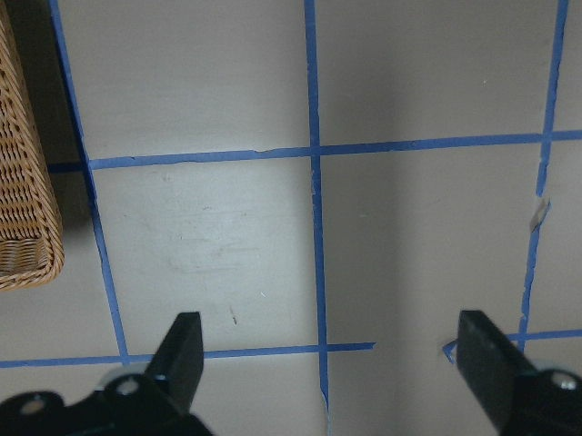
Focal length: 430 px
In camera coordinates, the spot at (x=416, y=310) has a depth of 0.499 m.
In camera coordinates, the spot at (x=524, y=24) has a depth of 0.406 m.
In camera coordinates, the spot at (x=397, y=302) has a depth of 0.495 m.
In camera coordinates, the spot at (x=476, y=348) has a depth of 0.129 m.
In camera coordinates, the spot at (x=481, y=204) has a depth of 0.460 m.
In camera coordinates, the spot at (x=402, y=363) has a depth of 0.522 m.
